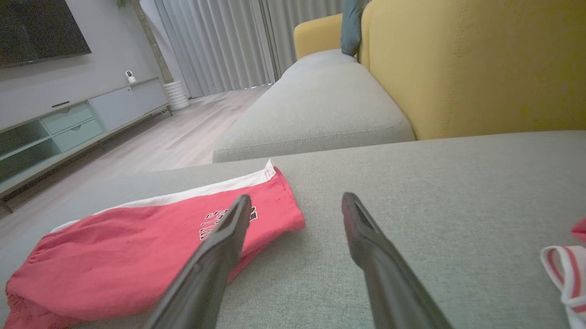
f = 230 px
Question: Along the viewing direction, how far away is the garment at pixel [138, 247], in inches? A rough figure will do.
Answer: 9 in.

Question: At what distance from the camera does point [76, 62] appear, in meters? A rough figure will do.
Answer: 2.16 m.

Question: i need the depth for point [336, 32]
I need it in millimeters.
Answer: 2353 mm.

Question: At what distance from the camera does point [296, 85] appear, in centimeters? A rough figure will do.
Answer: 101 cm.

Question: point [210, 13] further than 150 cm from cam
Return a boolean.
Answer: True

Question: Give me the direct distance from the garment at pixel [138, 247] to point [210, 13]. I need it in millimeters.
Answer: 4053 mm.

